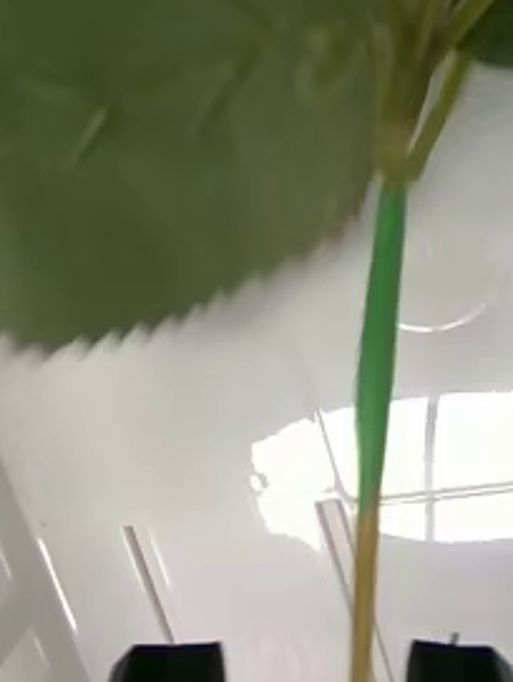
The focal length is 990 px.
Q1. How far off is the surface at [303, 570] from whoever took this picture (mm)? A rough figure will do. Format: JSON
A1. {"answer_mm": 229}

Q2. please estimate depth for the surface at [220, 429]
Use mm. A rough figure will do. Format: JSON
A2. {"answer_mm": 219}

Q3. Depth reading at the surface at [16, 663] (mm)? A rough figure will do. Format: JSON
A3. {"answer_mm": 238}

Q4. How far back from the lens is the surface at [297, 595] (mm)? A rough figure will do. Format: JSON
A4. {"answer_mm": 233}

Q5. Quick check: how far is the surface at [237, 348] from the surface at [220, 429] (mm)? A rough figure will do. Format: JSON
A5. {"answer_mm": 20}

Q6. Report the depth value at the surface at [433, 542]. Use mm. A rough figure will do. Format: JSON
A6. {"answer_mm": 217}

